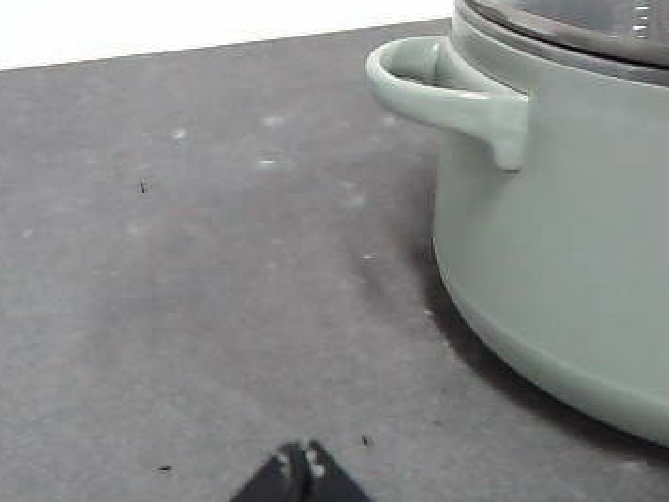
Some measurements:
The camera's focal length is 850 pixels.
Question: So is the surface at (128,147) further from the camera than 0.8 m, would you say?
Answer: no

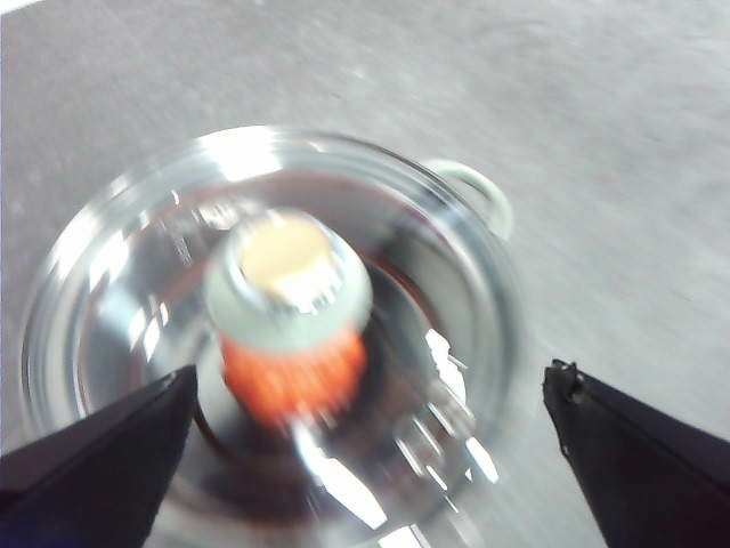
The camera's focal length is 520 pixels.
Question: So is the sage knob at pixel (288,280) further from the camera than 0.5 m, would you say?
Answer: no

